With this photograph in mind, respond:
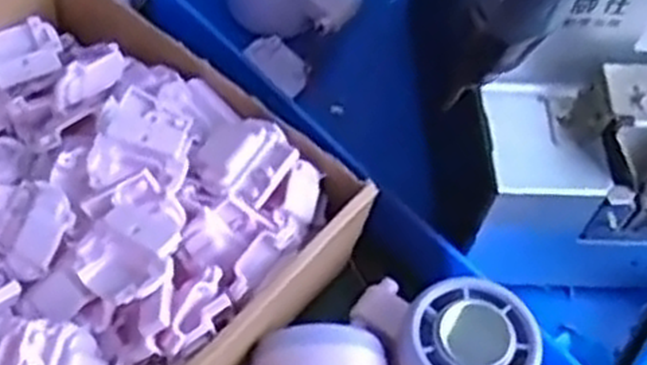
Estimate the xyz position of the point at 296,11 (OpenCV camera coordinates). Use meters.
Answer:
(-0.015, -0.090, 0.487)

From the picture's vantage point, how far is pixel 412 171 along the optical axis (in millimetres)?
506

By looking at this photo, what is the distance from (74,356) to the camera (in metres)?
0.327

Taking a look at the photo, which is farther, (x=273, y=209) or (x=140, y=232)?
(x=273, y=209)

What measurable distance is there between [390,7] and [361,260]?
16.9 cm

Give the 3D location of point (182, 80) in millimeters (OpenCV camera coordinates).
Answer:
(-63, -46, 407)

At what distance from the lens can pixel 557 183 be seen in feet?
1.230

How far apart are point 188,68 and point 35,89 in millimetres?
77

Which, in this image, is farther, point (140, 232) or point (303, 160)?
point (303, 160)

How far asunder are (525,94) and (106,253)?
18.7cm

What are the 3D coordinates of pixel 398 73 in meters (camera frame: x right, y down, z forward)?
(0.042, -0.061, 0.521)

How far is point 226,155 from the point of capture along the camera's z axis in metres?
0.376

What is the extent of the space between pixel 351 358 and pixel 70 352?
10.8cm

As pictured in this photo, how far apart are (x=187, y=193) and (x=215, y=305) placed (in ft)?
0.179

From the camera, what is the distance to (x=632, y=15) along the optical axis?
368 mm

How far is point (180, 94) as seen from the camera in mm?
405

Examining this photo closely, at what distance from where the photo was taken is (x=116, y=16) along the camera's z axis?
1.399 feet

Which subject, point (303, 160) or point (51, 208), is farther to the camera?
point (303, 160)

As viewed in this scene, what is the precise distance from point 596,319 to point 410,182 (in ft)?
0.412

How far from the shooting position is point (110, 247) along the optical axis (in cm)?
34.1

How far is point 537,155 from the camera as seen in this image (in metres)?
0.380
